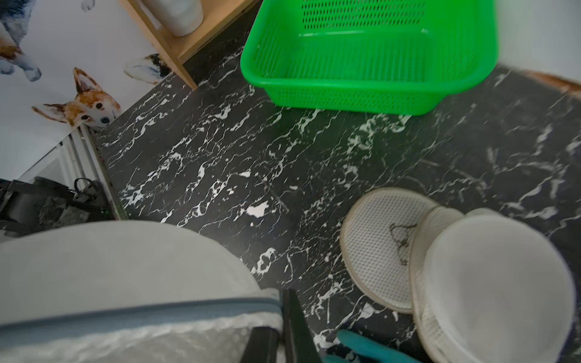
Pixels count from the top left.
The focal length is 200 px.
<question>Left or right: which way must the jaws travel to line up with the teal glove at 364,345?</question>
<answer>Right, as far as I can tell.</answer>
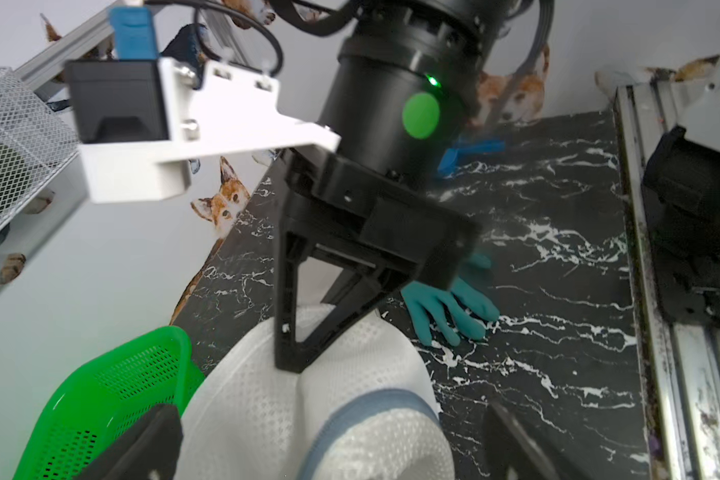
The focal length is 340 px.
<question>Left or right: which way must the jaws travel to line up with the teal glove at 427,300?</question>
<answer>Right, as far as I can tell.</answer>
